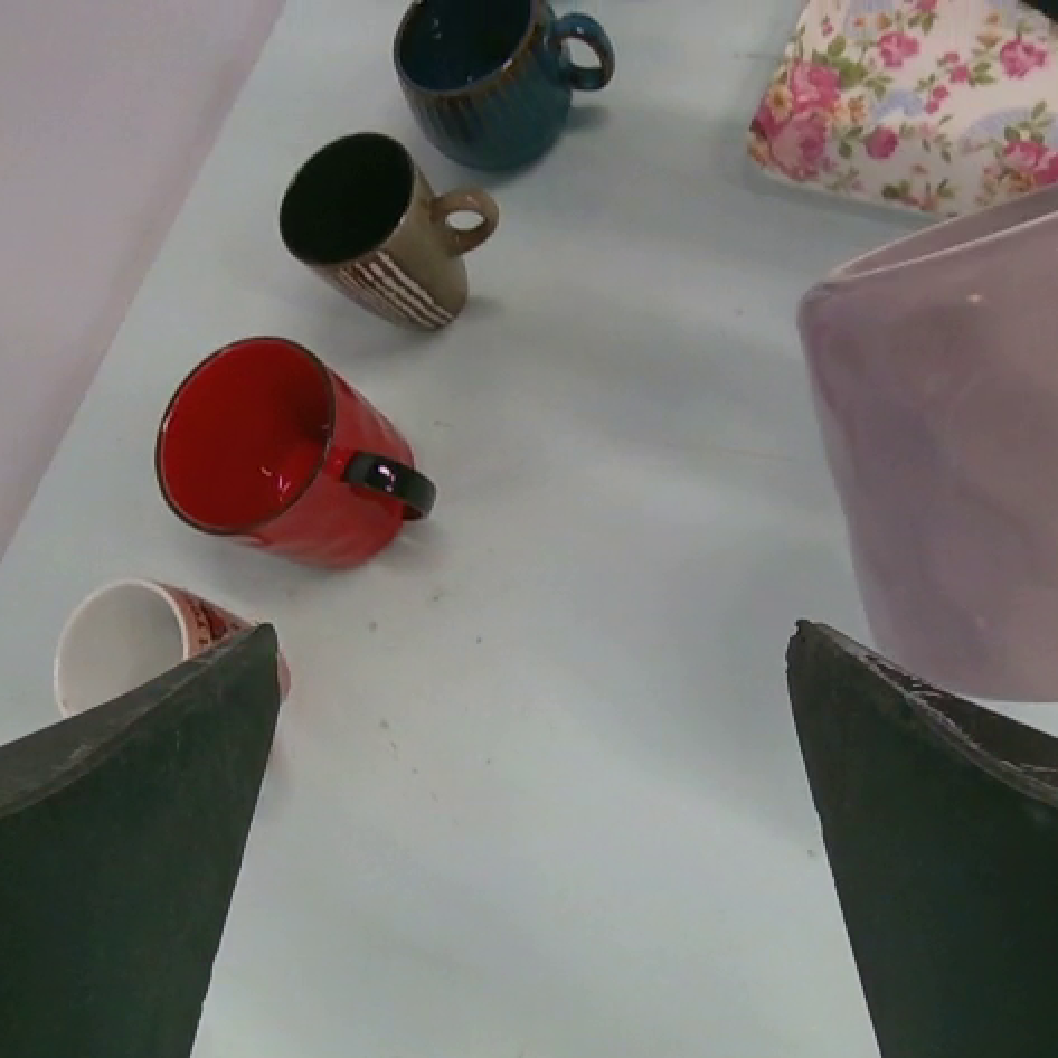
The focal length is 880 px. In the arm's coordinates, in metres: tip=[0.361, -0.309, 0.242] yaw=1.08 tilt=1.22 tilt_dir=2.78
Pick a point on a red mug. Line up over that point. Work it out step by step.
Red mug: pixel (271, 448)
Spot straight below the gripper: (725, 751)
Offset right in the picture ≈ -0.209 m
Offset up in the picture ≈ 0.150 m
Picture right, in the arm's axes = (cos(yaw), sin(yaw)) = (cos(1.08), sin(1.08)) = (0.471, 0.882)
Picture up, in the arm's axes = (-sin(yaw), cos(yaw)) = (-0.882, 0.471)
Move = offset right · picture right + offset up · picture up = -0.209 · (0.471, 0.882) + 0.150 · (-0.882, 0.471) = (-0.231, -0.114) m
New position = tip + move = (0.361, -0.309) + (-0.231, -0.114) = (0.130, -0.423) m
Distance to move = √((-0.231)² + (-0.114)²) = 0.258 m
Already lined up (within 0.02 m)? 0.258 ≥ 0.02, so no
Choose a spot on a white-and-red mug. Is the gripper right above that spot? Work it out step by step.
White-and-red mug: pixel (137, 649)
Spot straight below the gripper: (725, 751)
Offset right in the picture ≈ -0.251 m
Offset up in the picture ≈ 0.047 m
Picture right, in the arm's axes = (cos(yaw), sin(yaw)) = (cos(1.08), sin(1.08)) = (0.471, 0.882)
Picture up, in the arm's axes = (-sin(yaw), cos(yaw)) = (-0.882, 0.471)
Move = offset right · picture right + offset up · picture up = -0.251 · (0.471, 0.882) + 0.047 · (-0.882, 0.471) = (-0.160, -0.199) m
New position = tip + move = (0.361, -0.309) + (-0.160, -0.199) = (0.201, -0.508) m
Distance to move = √((-0.160)² + (-0.199)²) = 0.255 m
Lined up (within 0.02 m)? 0.255 ≥ 0.02, so no
